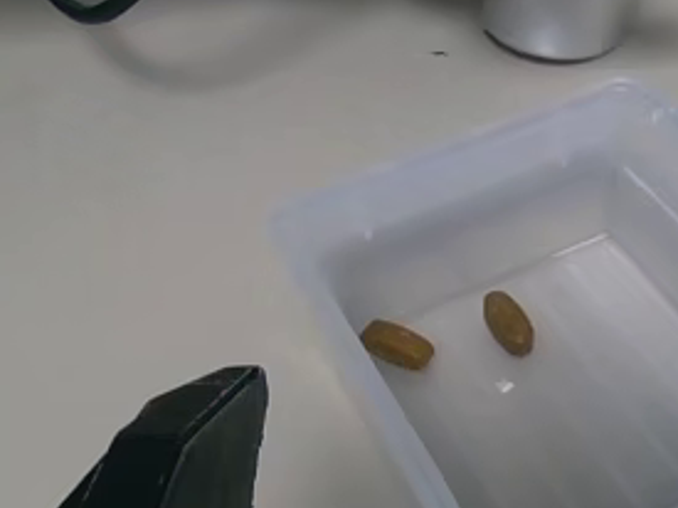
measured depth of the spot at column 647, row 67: 12.1 inches
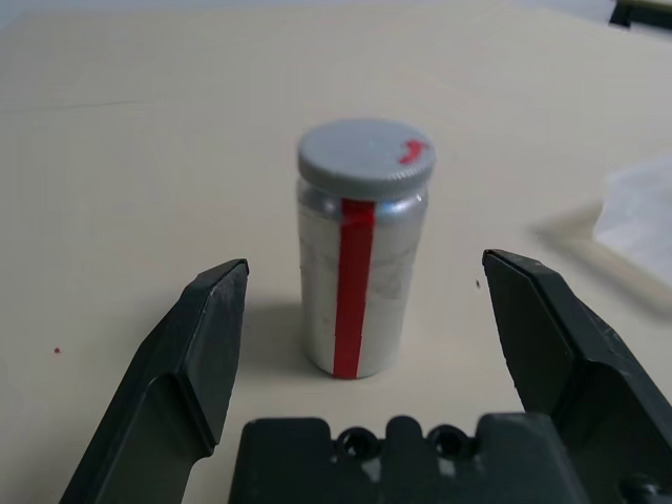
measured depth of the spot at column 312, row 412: 7.3 inches
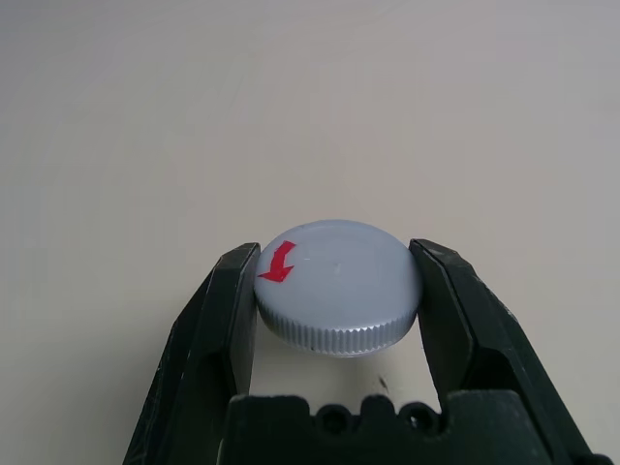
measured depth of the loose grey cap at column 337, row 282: 4.2 inches
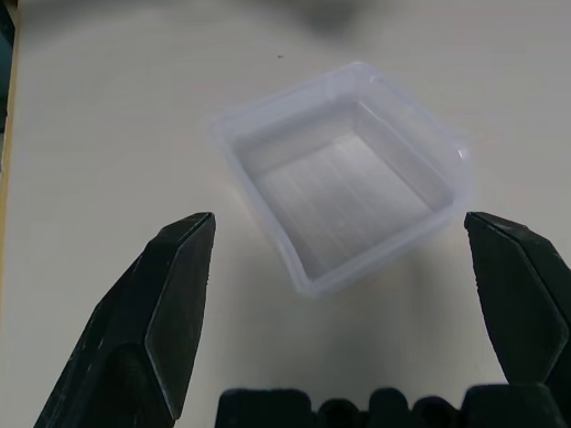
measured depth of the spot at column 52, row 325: 7.9 inches
